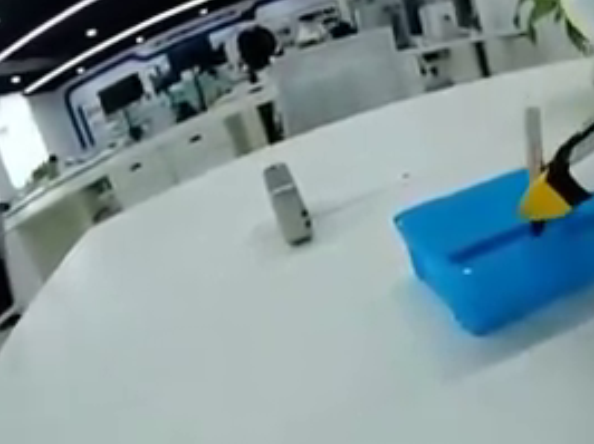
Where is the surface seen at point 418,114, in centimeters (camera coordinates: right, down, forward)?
(24.4, -22.7, 94.2)

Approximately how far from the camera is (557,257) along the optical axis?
27.1 cm

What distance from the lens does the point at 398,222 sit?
0.360 meters

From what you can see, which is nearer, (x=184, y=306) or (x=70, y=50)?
(x=184, y=306)

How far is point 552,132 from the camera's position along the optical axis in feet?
1.972

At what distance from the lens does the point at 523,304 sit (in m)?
0.278

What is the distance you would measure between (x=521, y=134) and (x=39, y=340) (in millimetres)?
763

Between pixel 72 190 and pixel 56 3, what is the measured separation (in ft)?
7.360

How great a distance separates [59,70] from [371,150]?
18.990 ft

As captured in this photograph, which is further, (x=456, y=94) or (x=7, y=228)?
(x=7, y=228)

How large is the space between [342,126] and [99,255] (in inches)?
23.94

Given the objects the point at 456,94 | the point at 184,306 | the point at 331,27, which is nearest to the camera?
the point at 184,306

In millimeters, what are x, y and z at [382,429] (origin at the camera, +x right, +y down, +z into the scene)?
(46, 118, 245)

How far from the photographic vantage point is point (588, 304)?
0.873 ft

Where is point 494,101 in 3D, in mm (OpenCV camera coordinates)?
(384, -253, 869)

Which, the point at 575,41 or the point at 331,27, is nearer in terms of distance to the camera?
the point at 575,41

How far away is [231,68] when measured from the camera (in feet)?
16.993

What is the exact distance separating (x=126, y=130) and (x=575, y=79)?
4.967m

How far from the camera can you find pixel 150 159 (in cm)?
259.9

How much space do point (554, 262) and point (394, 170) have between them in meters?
0.398

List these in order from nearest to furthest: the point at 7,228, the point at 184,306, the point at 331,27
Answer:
the point at 184,306 → the point at 7,228 → the point at 331,27

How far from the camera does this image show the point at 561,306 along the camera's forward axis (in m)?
0.276

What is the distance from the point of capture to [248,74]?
5112 mm
